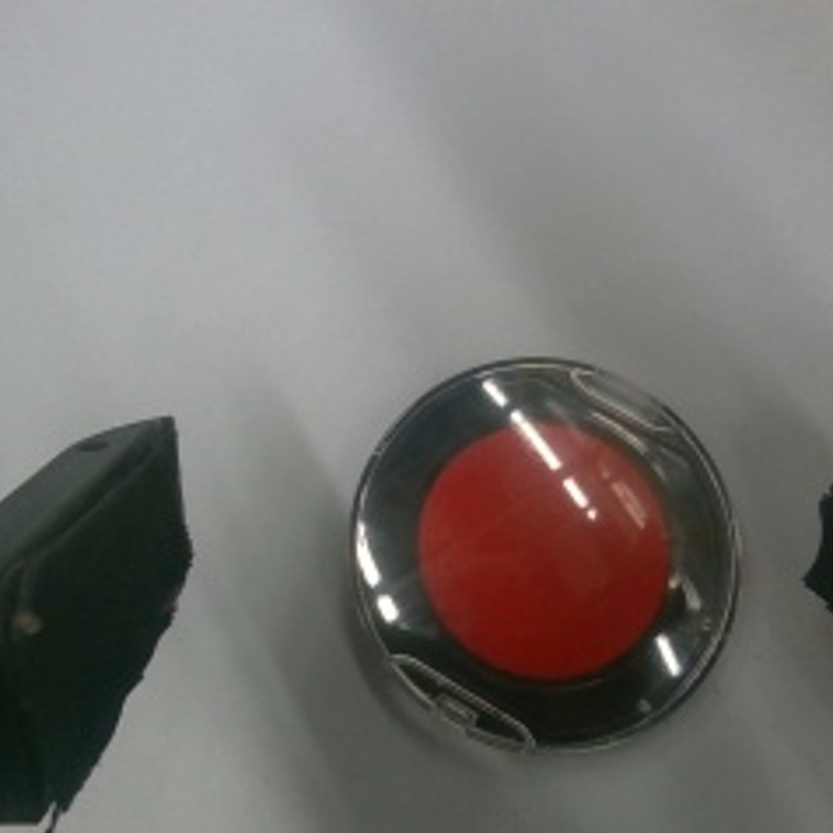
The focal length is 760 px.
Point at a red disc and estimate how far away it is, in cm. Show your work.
Pixel: (540, 554)
Edges: (451, 458), (634, 641)
Size in pixels = sqrt((634 - 451)^2 + (641 - 458)^2) = 259 px
Physical size ≈ 4.0 cm
Depth = focal length * physical size / size in pixels = 760 * 4.0 / 259 = 11.7 cm
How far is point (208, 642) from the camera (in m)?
0.122
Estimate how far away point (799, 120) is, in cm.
15.4
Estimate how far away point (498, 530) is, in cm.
12.1
